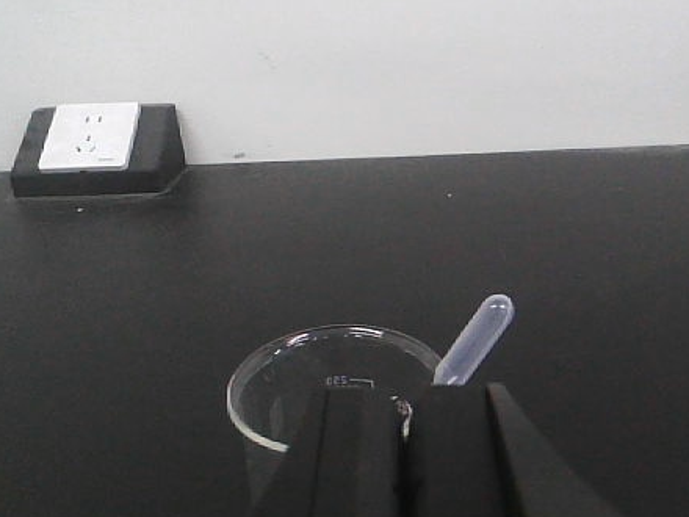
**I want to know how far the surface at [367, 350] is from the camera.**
Close to 0.304m.

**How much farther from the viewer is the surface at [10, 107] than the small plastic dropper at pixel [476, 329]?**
Close to 0.581m.

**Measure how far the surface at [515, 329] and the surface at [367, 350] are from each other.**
It's about 0.196m.

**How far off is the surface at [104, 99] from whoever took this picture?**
0.827m or so.

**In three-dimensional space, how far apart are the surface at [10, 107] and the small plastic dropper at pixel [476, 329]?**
Close to 0.723m.

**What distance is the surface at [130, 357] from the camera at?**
Estimated at 0.483m.

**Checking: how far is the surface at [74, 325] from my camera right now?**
Estimated at 0.528m.

